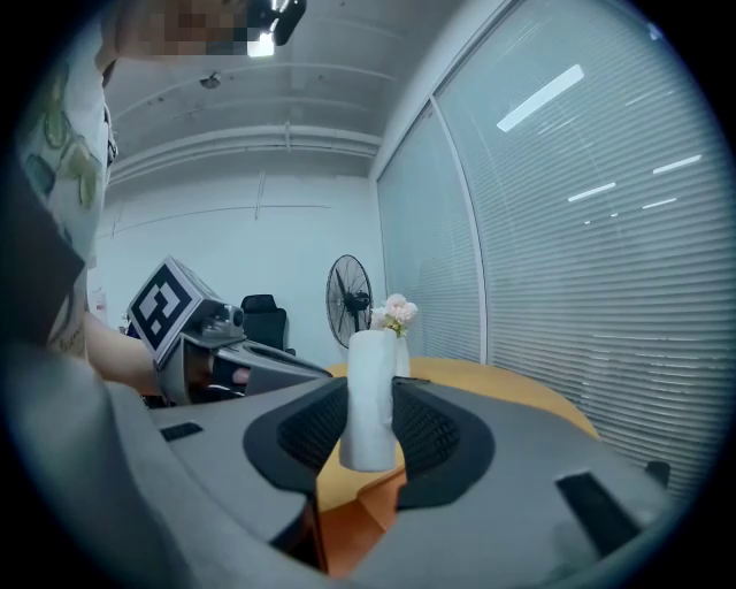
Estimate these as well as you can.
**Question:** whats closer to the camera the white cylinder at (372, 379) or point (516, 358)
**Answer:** white cylinder at (372, 379)

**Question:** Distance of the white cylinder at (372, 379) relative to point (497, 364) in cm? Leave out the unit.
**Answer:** 81.7

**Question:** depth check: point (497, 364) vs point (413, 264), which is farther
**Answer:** point (413, 264)

